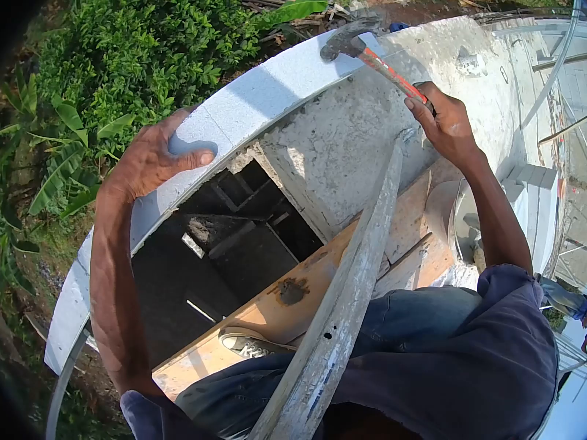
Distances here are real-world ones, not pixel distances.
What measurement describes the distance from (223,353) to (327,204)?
0.550 meters

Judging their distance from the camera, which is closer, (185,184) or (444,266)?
(185,184)

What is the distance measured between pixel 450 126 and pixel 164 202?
1.244 feet

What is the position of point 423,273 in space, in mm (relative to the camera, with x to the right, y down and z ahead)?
(412, 173, 622)

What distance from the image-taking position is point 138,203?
0.251m

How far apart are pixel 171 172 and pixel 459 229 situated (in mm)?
626

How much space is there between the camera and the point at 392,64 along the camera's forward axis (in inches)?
18.48

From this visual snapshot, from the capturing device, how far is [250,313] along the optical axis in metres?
0.556

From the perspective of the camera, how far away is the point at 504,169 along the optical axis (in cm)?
75.9

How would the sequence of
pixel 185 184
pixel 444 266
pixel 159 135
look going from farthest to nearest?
pixel 444 266 > pixel 185 184 > pixel 159 135

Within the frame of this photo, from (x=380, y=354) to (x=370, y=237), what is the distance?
0.149 metres

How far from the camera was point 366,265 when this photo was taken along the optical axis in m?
0.214

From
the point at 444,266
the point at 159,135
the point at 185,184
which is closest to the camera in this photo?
the point at 159,135

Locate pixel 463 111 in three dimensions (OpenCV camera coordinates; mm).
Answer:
(218, -146, 207)

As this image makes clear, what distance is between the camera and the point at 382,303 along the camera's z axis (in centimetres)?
33.2

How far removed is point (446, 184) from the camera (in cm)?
53.9

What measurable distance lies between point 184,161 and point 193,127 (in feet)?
0.153

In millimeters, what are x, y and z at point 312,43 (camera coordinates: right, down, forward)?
(20, -246, 243)

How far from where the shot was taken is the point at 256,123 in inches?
10.32

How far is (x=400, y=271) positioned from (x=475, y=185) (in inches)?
16.49

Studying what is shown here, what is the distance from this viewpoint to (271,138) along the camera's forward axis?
1.767 ft

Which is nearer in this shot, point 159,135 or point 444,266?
point 159,135
